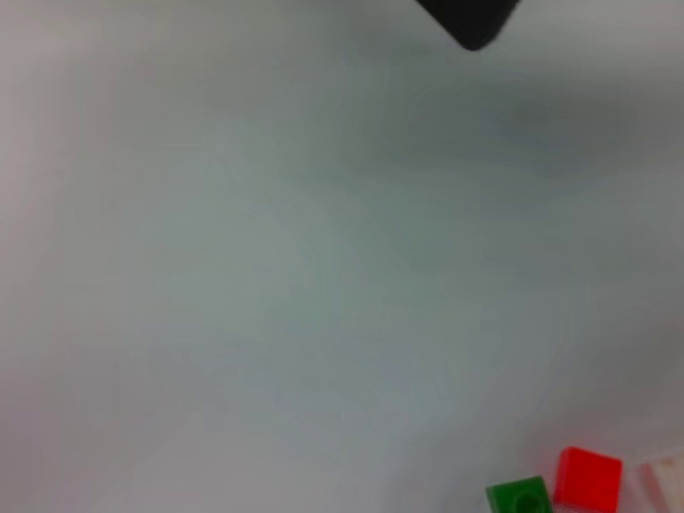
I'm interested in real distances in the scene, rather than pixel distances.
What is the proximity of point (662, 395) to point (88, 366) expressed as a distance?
190 millimetres

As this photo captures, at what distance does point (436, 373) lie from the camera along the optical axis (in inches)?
8.61

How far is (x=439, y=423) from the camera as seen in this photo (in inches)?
8.36

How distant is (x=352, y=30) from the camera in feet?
0.90

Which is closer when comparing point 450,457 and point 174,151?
point 450,457

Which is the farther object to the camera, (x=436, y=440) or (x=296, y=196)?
(x=296, y=196)

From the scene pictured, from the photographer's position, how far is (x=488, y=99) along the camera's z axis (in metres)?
0.26

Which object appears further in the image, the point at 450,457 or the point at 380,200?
the point at 380,200

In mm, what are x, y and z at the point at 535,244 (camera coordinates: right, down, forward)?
(69, -4, 234)

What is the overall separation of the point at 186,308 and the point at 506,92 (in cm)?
14.8

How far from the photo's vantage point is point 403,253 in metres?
0.24

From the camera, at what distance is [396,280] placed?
232 millimetres

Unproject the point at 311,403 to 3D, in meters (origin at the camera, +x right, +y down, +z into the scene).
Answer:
(-0.010, 0.049, 0.217)

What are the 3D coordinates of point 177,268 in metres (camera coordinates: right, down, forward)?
(-0.059, 0.004, 0.237)

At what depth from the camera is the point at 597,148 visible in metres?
0.25

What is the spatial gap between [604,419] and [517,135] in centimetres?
10.8

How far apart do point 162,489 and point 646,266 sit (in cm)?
17.8

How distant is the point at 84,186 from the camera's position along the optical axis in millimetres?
251

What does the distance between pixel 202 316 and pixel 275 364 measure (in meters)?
0.03

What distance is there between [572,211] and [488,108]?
5.2 cm

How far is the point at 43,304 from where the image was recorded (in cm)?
23.3
